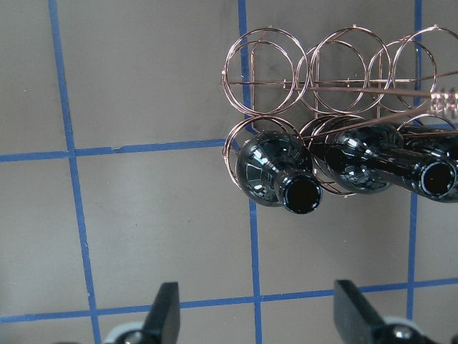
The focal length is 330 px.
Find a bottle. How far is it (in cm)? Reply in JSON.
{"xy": [283, 177], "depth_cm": 22.7}
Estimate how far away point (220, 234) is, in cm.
48.1
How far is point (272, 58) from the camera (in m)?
0.441
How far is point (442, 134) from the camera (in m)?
0.307
